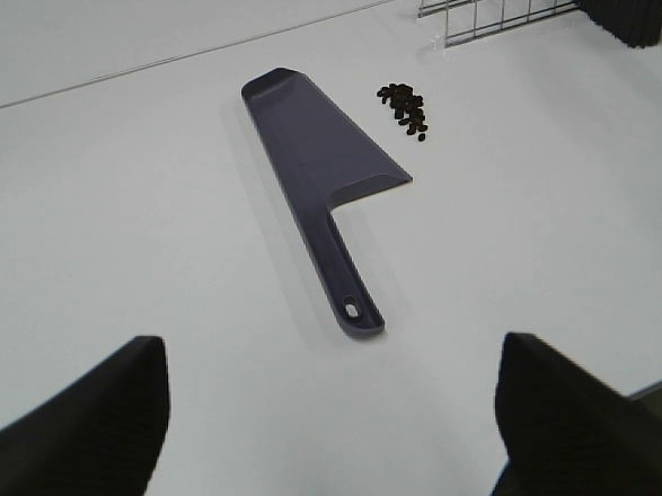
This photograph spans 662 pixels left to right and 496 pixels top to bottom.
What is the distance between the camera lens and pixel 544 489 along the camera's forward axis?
101 millimetres

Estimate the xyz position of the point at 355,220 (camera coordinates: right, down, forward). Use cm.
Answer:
(2.2, -2.4, 49.0)

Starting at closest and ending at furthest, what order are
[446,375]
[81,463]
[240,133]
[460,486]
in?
[81,463] → [460,486] → [446,375] → [240,133]

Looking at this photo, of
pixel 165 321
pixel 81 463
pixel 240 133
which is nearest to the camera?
pixel 81 463

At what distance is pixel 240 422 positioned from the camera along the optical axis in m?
0.382

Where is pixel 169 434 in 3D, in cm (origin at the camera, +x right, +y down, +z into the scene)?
(-10.8, 12.5, 38.2)

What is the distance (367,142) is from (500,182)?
134 millimetres

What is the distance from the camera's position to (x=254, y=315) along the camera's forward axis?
1.431ft

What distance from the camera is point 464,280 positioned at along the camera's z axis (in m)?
0.441

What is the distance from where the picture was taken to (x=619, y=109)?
1.818 ft

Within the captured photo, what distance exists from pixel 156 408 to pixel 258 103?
533 millimetres

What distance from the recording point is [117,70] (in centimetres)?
68.1

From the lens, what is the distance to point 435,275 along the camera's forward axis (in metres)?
0.445

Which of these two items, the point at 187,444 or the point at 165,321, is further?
the point at 165,321

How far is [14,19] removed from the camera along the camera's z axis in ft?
2.589

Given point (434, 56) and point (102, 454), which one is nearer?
point (102, 454)

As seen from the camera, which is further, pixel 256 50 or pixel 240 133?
pixel 256 50

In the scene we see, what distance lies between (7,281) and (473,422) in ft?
1.292

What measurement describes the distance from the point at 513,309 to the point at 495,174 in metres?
0.147

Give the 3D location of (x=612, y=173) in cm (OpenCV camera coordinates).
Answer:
(25.2, -6.7, 50.0)

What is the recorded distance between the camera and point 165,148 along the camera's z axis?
57.8cm

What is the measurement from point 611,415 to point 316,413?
31.3 cm

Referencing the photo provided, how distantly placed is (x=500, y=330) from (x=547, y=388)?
1.067ft
